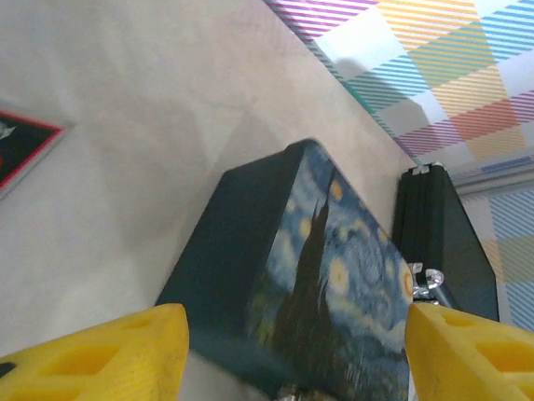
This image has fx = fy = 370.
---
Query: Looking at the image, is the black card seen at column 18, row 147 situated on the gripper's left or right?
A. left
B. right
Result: A.
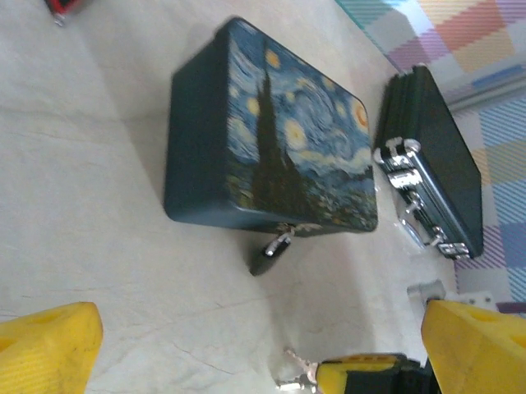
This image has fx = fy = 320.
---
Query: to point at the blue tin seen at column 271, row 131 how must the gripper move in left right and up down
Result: 1 centimetre to the right, 2 centimetres up
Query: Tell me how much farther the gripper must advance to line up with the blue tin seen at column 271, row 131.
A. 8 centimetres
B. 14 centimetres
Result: B.
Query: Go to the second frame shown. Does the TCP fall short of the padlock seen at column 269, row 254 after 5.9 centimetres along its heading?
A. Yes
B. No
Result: A.
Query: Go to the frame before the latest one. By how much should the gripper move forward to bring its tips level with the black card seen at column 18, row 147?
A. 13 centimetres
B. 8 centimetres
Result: B.
